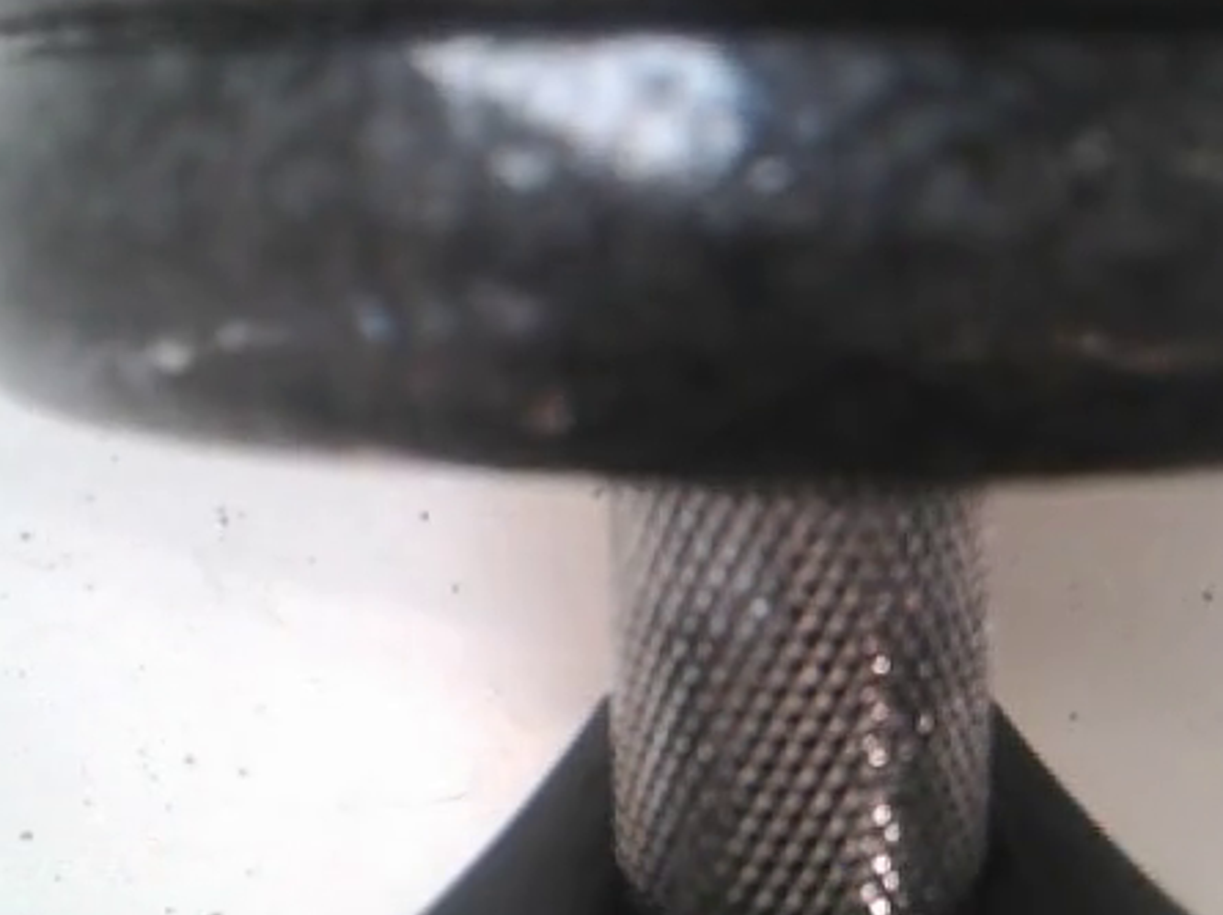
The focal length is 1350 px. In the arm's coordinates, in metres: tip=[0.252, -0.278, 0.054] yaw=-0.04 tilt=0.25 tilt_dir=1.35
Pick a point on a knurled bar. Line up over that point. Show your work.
Knurled bar: at (798, 655)
Going straight down, the gripper lands at: (794, 788)
Error right in the picture ≈ -0.003 m
Error up in the picture ≈ 0.024 m
Picture right, in the arm's axes = (cos(yaw), sin(yaw)) = (cos(-0.04), sin(-0.04)) = (0.999, -0.040)
Picture up, in the arm's axes = (-sin(yaw), cos(yaw)) = (0.040, 0.999)
Move = error right × picture right + error up × picture up = -0.003 × (0.999, -0.040) + 0.024 × (0.040, 0.999) = (-0.002, 0.024) m
New position = tip + move = (0.252, -0.278) + (-0.002, 0.024) = (0.250, -0.254) m
Length of the move = √((-0.002)² + 0.024²) = 0.024 m
Lined up before the move (within 0.02 m)? 0.024 ≥ 0.02, so no
